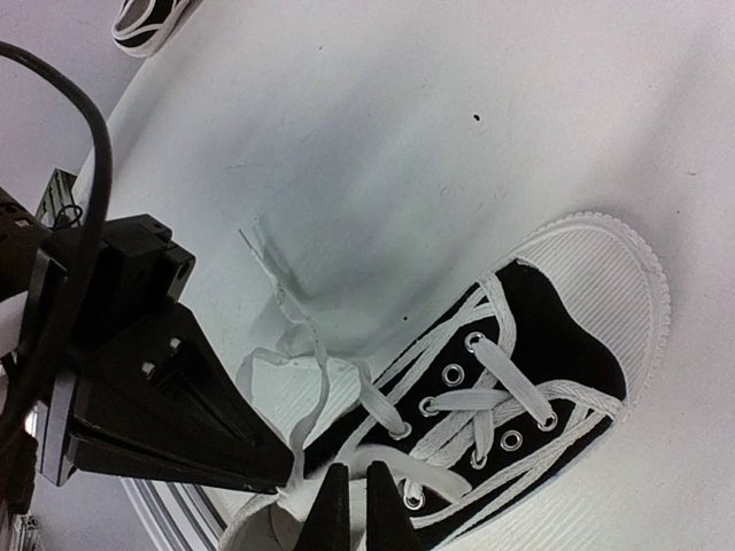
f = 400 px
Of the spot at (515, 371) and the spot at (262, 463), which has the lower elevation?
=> spot at (515, 371)
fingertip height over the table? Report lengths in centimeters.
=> 11.1
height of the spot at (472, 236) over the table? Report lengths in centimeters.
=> 0.0
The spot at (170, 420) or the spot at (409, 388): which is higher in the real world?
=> spot at (170, 420)
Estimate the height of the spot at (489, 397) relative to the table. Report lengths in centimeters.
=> 5.4
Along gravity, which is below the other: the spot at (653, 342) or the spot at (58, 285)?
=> spot at (653, 342)
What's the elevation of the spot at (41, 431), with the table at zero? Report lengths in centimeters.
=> 15.9
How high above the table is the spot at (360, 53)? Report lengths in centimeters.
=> 0.0
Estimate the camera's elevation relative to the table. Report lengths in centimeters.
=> 20.2
